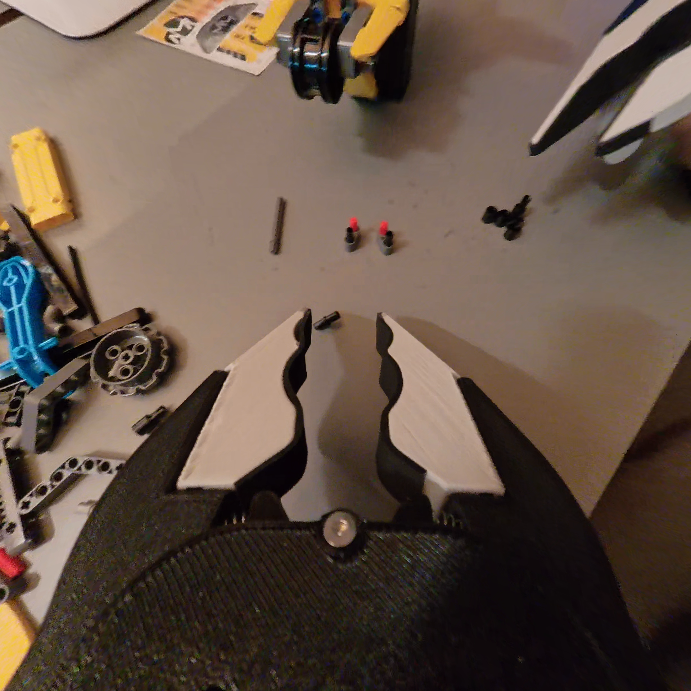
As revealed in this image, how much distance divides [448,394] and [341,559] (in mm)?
54

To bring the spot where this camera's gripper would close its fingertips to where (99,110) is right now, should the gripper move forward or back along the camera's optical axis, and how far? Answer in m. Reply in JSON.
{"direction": "forward", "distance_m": 0.076}

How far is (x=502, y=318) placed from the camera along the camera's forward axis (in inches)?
6.69

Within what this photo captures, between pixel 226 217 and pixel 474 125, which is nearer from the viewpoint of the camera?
pixel 226 217

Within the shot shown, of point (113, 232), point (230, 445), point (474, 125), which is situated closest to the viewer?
point (230, 445)

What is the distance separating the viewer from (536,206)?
0.636 feet

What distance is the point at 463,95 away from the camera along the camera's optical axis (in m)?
0.228

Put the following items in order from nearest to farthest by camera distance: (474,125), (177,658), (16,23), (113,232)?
1. (177,658)
2. (113,232)
3. (474,125)
4. (16,23)

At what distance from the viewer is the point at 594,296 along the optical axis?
0.173 m

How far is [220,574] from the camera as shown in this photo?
0.152 ft

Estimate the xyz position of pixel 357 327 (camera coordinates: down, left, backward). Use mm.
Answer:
(-10, -7, -169)

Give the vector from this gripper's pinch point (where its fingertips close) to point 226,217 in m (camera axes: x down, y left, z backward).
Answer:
(-0.072, 0.080, -0.042)

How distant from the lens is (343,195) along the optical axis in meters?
0.199

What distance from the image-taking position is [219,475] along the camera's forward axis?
0.065m

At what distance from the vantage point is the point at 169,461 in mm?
67

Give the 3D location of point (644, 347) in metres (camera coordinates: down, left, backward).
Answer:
(0.001, -0.167, -0.162)

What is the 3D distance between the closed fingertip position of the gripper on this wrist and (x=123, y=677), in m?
0.132

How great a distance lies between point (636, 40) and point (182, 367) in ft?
0.856

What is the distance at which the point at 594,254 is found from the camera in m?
0.182

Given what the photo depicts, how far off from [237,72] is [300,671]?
346 mm

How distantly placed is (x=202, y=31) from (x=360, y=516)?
0.403 meters

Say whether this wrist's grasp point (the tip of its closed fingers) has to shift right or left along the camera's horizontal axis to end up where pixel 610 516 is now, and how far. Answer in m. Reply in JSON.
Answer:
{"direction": "right", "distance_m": 0.133}

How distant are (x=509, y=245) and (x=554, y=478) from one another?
16.3cm

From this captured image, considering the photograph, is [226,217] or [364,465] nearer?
[364,465]

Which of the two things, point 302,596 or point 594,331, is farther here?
point 594,331

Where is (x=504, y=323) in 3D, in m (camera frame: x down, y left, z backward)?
(-0.013, -0.092, -0.169)

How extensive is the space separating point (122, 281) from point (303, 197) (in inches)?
5.03
